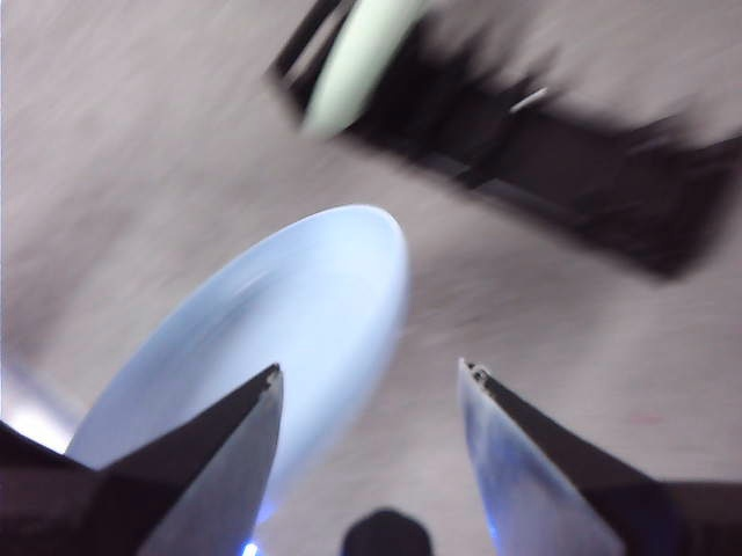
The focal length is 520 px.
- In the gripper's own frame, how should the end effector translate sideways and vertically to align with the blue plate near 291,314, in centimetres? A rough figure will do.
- Shift 6 centimetres to the left and 9 centimetres down.
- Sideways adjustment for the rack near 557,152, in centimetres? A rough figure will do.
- 16 centimetres to the right.
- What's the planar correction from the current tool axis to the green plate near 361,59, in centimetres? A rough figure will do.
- 1 centimetre to the left, 8 centimetres up.
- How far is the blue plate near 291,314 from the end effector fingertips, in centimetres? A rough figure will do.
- 24 centimetres.
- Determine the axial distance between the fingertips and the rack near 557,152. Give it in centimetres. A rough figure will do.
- 38 centimetres.
